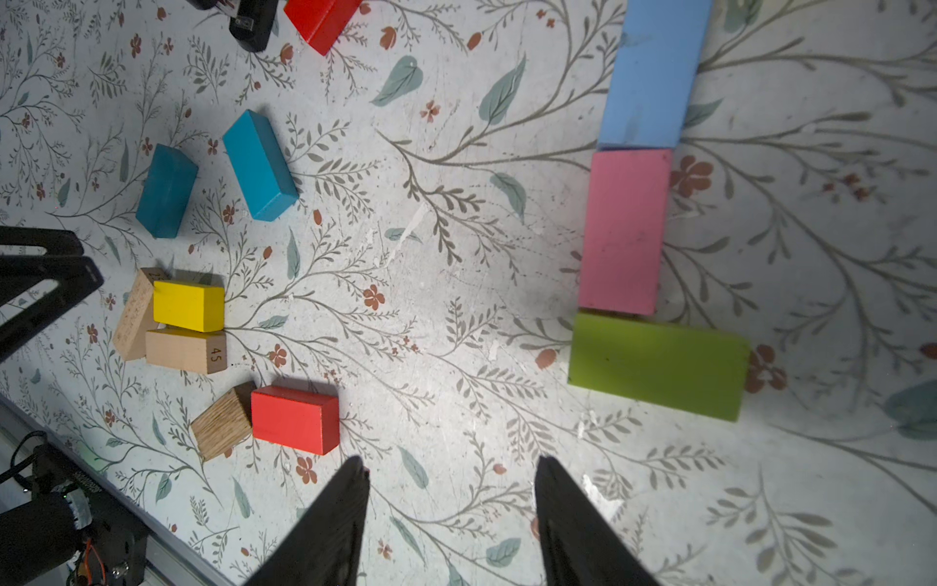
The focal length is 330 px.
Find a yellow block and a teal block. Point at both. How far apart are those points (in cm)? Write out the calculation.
Yellow block: pixel (187, 303), depth ≈ 23.7 cm
Teal block: pixel (171, 177), depth ≈ 24.1 cm
Difference in the image plane ≈ 8.7 cm
Depth difference = 24.1 - 23.7 = 0.4 cm
Straight-line distance = sqrt(difference in the image plane^2 + depth difference^2) = sqrt(8.7^2 + 0.4^2) = 8.7 cm
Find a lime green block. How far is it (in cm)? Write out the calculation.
Pixel: (668, 365)
Edge pixels: (649, 402), (666, 324)
Apparent span = sqrt((666 - 649)^2 + (402 - 324)^2) = 80 px
Real span ≈ 3.0 cm
Distance = focal length * real span / apparent span = 330 * 3.0 / 80 = 12.4 cm
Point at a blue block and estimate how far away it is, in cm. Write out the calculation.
Pixel: (252, 145)
Edge pixels: (236, 174), (282, 156)
Apparent span = sqrt((282 - 236)^2 + (174 - 156)^2) = 49 px
Real span ≈ 3.3 cm
Distance = focal length * real span / apparent span = 330 * 3.3 / 49 = 22.2 cm
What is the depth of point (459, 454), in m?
0.179
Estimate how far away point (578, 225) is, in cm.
15.2
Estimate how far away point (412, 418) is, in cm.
18.9
